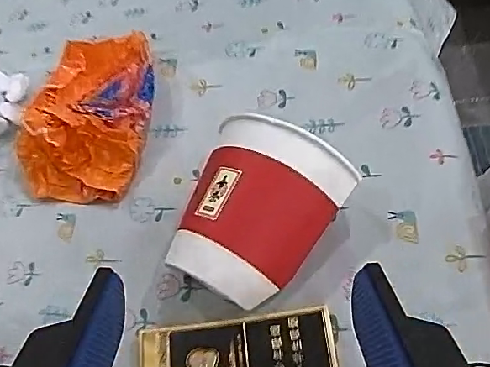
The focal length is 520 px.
To swap the places of the orange wrapper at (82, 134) and the red cup, which way in the image must the red cup move, right or left?
left
Which way would a fan aimed from the red cup at the orange wrapper push the air, left or right as seen by the camera?
left
